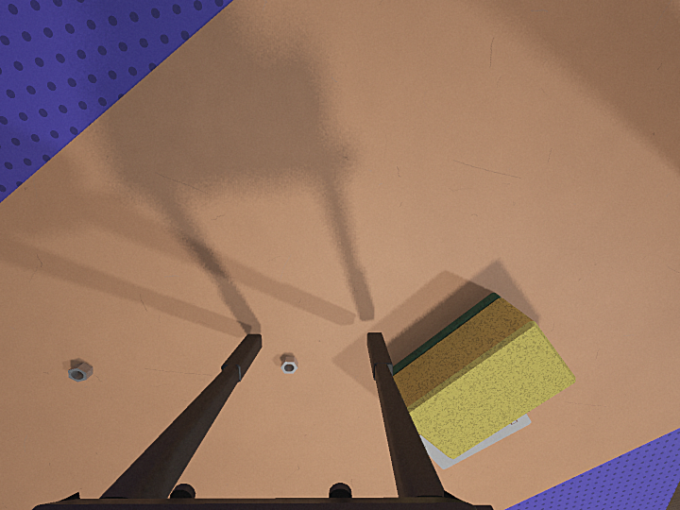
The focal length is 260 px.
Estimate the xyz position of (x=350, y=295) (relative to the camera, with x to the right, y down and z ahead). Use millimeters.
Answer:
(7, 25, 157)

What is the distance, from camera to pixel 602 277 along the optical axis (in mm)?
169

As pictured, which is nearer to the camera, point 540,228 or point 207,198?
point 207,198

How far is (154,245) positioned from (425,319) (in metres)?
0.17

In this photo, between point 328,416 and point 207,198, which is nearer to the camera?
point 207,198

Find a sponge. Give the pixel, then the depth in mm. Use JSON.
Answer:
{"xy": [479, 376], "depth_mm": 143}

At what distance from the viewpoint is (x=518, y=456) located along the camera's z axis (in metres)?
0.23

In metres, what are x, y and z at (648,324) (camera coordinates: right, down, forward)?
(0.226, 0.051, 0.187)

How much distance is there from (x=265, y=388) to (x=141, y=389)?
80 millimetres

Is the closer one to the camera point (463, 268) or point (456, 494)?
point (463, 268)

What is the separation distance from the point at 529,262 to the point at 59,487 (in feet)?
1.23

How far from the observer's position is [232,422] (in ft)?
0.61

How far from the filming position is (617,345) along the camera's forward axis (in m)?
0.19

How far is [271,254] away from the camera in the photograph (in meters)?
0.14

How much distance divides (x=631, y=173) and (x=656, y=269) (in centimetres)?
7.7

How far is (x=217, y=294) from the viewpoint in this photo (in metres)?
0.15

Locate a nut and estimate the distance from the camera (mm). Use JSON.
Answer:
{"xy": [289, 368], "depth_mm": 170}

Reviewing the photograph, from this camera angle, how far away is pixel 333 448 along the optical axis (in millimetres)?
204

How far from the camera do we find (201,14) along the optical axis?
10.6 cm
